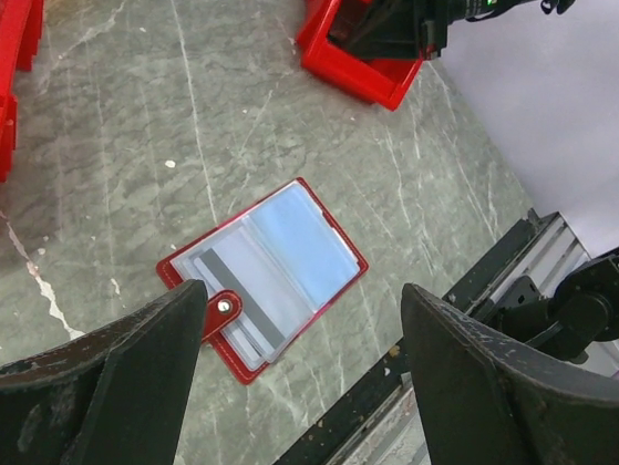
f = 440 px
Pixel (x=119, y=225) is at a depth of 29.4 cm.
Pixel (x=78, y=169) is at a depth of 29.3 cm.
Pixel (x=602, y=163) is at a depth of 59.7 cm.
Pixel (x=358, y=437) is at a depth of 33.3 cm.
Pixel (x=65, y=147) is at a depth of 29.5 cm.
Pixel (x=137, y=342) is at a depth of 9.3 cm.
